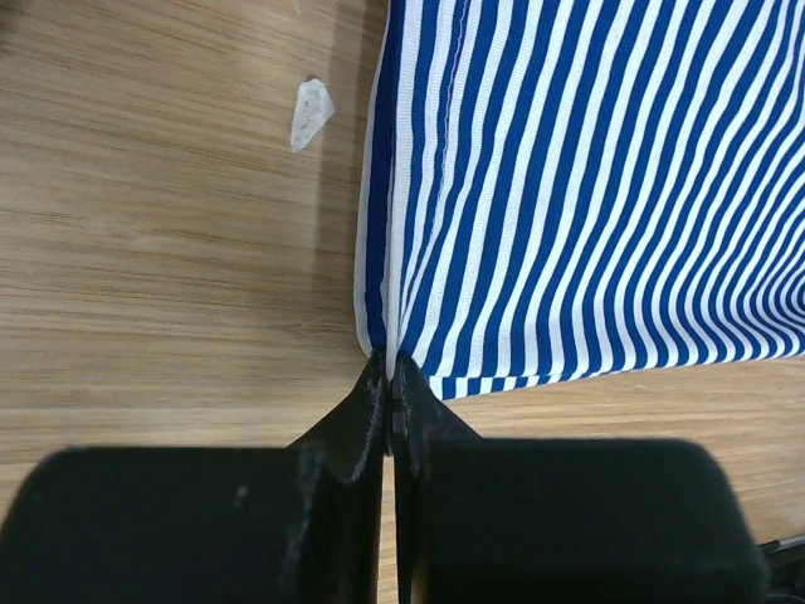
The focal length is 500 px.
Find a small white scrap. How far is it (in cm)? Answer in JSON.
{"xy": [315, 110], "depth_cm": 11.4}
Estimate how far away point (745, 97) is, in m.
0.156
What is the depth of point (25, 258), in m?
0.105
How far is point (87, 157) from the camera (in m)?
0.101
